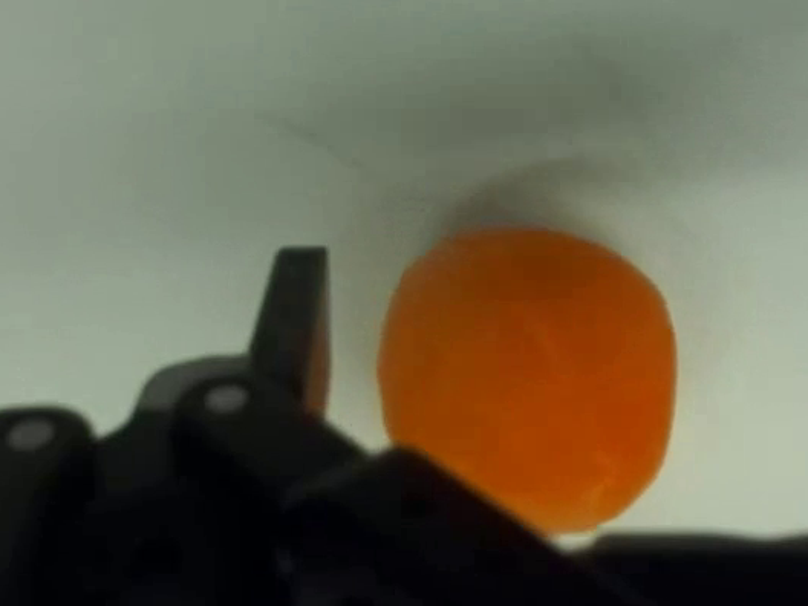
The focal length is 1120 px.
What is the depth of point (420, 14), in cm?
23.0
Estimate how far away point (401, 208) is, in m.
0.23
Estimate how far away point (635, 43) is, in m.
0.23
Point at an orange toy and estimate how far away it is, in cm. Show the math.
Position in the image: (527, 338)
Edge pixels: (402, 283), (665, 446)
Apparent size = √((665 - 402)² + (446 - 283)²) = 309 px
True size ≈ 5.6 cm
Depth = focal length × true size / apparent size = 1120 × 5.6 / 309 = 20.3 cm
